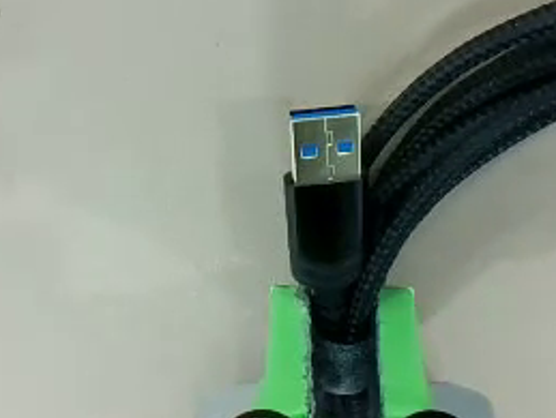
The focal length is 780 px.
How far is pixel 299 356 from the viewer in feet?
0.433

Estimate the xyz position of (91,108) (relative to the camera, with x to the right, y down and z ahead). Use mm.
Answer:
(-39, -21, 158)

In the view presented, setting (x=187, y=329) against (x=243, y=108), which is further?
(x=187, y=329)

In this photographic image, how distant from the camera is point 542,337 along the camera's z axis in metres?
0.166

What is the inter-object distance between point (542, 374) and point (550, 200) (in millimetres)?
45

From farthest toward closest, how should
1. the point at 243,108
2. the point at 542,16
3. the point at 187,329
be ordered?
1. the point at 187,329
2. the point at 243,108
3. the point at 542,16

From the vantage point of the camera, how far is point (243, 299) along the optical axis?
6.80 inches

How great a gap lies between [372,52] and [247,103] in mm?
27

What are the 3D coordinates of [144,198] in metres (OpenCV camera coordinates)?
(-0.029, -0.002, 0.165)

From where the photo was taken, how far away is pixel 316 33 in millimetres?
144

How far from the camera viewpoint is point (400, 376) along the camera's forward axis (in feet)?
0.421

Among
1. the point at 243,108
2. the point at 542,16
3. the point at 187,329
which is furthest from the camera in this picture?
the point at 187,329

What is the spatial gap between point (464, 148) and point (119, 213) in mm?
76

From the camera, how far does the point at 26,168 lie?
0.167m

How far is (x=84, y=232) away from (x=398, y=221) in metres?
0.071

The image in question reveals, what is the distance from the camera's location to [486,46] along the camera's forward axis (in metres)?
0.132

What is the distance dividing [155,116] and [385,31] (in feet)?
0.163

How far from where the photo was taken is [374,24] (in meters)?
0.142

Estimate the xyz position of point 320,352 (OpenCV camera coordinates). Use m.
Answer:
(0.008, 0.028, 0.149)

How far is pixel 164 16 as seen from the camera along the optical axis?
0.483 feet

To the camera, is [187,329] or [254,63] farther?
[187,329]

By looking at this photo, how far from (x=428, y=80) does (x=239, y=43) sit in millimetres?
37

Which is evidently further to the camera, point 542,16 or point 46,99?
point 46,99
